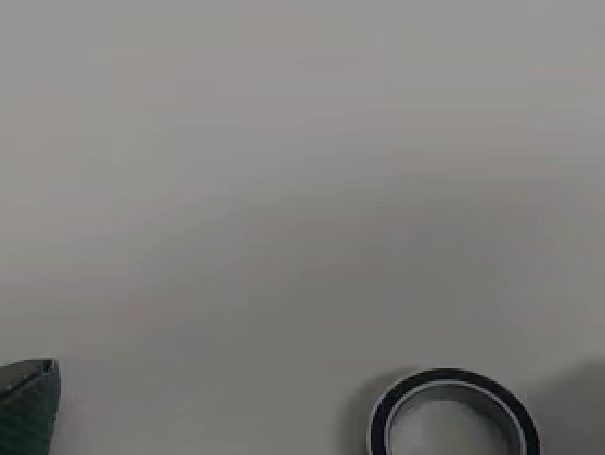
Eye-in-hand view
Input: how far away is the spot at pixel (478, 417) from the camera in this shot
a. 16 cm
b. 24 cm
c. 10 cm
d. 7 cm
Output: c. 10 cm
Input: Looking at this photo, what's the depth of the spot at pixel (441, 354)?
a. 11 cm
b. 6 cm
c. 20 cm
d. 39 cm
Output: a. 11 cm
Input: How far is it from the spot at pixel (155, 252) over to the spot at pixel (172, 326)?
Output: 1 cm
Input: The spot at pixel (176, 447) is how far from the spot at pixel (441, 354)?
a. 12 cm
b. 6 cm
c. 3 cm
Output: c. 3 cm
Input: From where this photo was taken, how far away is the spot at pixel (274, 386)?
a. 46 cm
b. 22 cm
c. 10 cm
Output: c. 10 cm
Input: camera to the spot at pixel (213, 386) distance pls
a. 5 cm
b. 10 cm
Output: b. 10 cm
Input: How far into the scene is the spot at pixel (176, 447), counting from the camera?
a. 4 cm
b. 10 cm
c. 6 cm
d. 16 cm
Output: b. 10 cm
